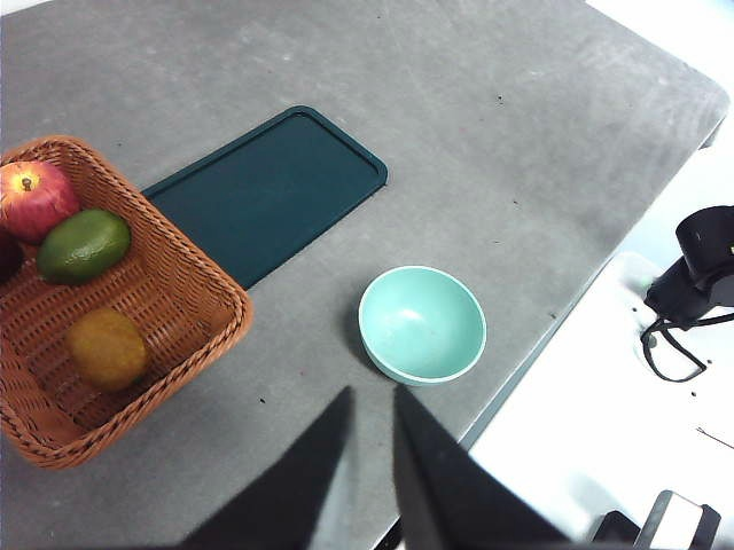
Query: How far is it from the desk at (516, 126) over to the tray at (268, 189)? Report lengths in cm. Say it as you would aloud.
Result: Thirty-seven centimetres
Query: gripper aperture needed for the green fruit? Report lengths in cm. Say it as you would aloud.
Result: Five centimetres
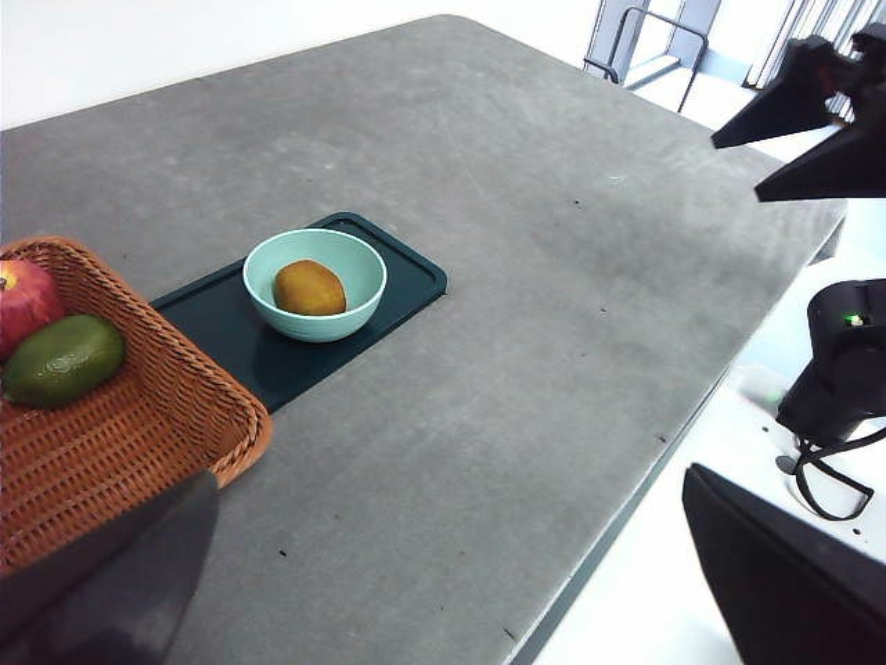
Query: gripper aperture needed for the bowl? Report lengths in cm. Say it as you would aloud.
Result: Twelve centimetres
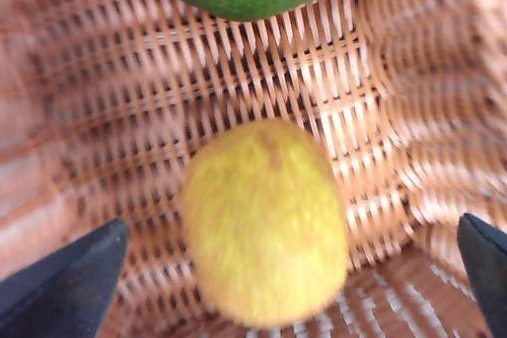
Query: gripper aperture needed for the golden fruit? Report lengths in cm. Say it as you would aloud.
Result: Six centimetres
